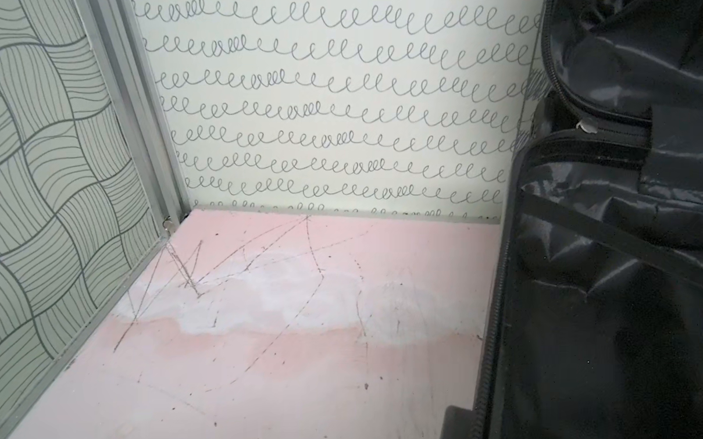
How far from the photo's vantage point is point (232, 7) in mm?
392

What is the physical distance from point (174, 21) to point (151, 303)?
0.817 feet

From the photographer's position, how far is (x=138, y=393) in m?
0.267

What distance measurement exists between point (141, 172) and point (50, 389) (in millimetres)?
243

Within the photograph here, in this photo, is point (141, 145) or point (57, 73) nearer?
point (57, 73)

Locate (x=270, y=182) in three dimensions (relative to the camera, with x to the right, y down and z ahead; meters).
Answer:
(-0.092, -0.038, 0.468)

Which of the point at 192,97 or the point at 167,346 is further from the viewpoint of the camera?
the point at 192,97

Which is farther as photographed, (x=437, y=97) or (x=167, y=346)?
(x=437, y=97)

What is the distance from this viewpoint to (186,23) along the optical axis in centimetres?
40.4

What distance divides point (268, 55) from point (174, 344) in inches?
10.43

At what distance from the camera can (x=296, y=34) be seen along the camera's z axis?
39.3 centimetres

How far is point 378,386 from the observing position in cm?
25.5

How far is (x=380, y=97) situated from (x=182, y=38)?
198mm

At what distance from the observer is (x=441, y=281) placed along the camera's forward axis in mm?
340

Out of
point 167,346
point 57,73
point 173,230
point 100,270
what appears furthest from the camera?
point 173,230

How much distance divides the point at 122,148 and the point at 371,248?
282mm

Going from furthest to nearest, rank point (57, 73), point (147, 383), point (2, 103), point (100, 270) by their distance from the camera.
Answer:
point (100, 270), point (57, 73), point (2, 103), point (147, 383)

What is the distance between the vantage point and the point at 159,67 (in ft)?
1.404

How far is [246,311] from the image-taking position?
0.325 m

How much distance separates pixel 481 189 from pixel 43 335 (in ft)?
1.421

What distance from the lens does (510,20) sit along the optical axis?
1.181 feet

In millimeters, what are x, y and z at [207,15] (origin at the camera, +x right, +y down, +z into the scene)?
(-132, -176, 398)

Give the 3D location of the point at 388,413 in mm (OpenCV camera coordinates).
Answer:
(24, 117, 240)
